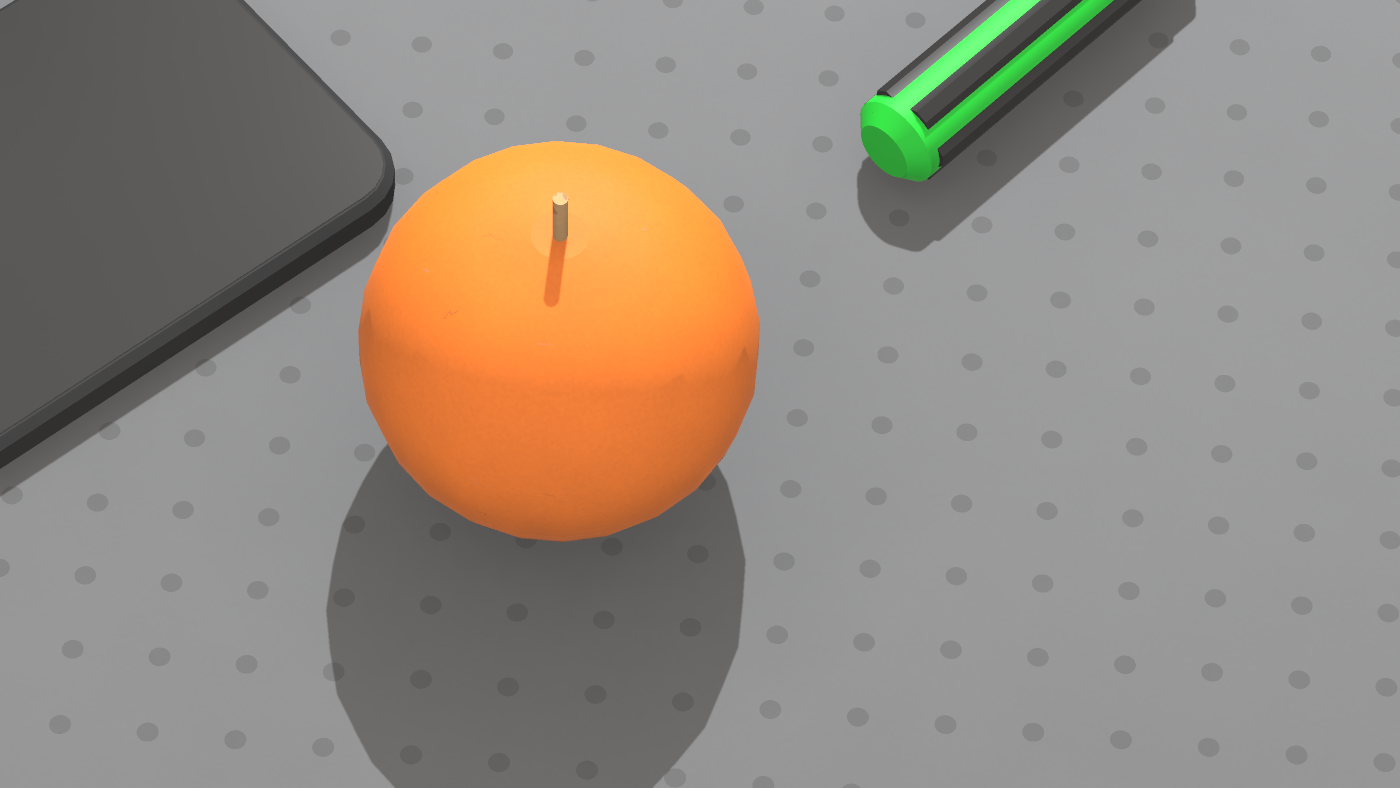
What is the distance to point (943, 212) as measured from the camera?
1.038 meters

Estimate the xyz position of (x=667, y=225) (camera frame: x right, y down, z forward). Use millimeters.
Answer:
(-5, -27, 965)

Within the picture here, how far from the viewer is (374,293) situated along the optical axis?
97.3cm

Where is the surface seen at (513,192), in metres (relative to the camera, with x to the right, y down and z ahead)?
(-0.030, -0.033, 0.965)

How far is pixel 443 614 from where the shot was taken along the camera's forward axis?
3.249ft

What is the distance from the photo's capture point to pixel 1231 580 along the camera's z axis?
0.998 metres

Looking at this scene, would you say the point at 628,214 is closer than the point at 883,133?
Yes

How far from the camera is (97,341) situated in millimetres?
1009

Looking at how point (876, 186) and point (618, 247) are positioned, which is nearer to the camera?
point (618, 247)

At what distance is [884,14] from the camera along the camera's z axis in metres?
1.062

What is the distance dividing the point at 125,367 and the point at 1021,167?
16.2 centimetres

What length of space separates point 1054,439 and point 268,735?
145 millimetres

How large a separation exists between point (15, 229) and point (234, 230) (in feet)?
0.123

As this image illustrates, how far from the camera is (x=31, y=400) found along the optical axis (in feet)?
3.288

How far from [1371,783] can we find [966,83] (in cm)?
14.5

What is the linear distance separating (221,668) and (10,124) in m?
0.113

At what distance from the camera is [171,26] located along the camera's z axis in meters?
1.046

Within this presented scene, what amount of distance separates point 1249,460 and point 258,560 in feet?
0.555

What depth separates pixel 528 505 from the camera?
38.01 inches

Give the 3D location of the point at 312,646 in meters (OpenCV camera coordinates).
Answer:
(-0.064, 0.042, 0.986)

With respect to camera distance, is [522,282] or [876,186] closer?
[522,282]
